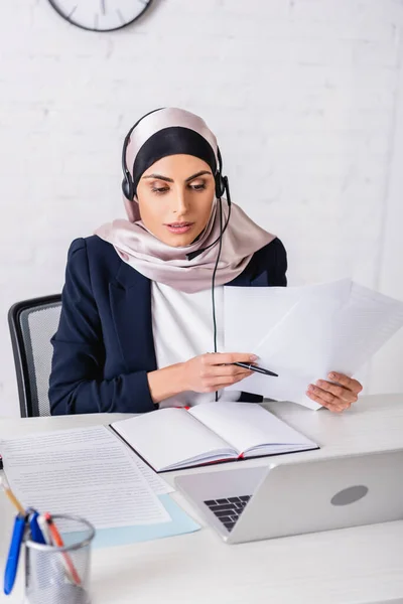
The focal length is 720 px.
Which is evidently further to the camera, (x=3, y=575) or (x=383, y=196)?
(x=383, y=196)

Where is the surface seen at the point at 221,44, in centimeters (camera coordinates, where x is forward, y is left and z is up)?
(237, -6, 84)

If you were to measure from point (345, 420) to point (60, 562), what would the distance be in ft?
2.46

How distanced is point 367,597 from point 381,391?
6.84 ft

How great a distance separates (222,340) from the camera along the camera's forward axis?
1.54 metres

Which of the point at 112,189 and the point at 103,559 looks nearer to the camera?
the point at 103,559

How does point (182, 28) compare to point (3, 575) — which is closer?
point (3, 575)

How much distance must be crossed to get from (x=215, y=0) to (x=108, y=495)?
1849mm

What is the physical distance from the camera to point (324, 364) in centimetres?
130

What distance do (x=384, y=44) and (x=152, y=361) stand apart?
1632mm

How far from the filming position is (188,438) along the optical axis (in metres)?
1.17

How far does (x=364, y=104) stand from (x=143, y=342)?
4.90 ft

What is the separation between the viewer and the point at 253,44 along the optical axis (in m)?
2.40

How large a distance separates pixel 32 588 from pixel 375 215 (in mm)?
2197

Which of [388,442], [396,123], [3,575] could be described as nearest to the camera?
[3,575]

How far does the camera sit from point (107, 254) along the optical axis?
1549 millimetres

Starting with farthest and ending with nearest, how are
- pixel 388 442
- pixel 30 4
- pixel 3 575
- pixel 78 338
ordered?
1. pixel 30 4
2. pixel 78 338
3. pixel 388 442
4. pixel 3 575

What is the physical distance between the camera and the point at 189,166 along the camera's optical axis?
1.43 metres

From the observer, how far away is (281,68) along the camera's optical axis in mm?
2439

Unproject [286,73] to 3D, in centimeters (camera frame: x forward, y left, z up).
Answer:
(245, -29, 77)

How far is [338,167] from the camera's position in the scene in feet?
8.44

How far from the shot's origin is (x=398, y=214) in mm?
2645

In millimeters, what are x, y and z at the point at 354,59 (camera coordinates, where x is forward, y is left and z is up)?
(2508, -529, 839)
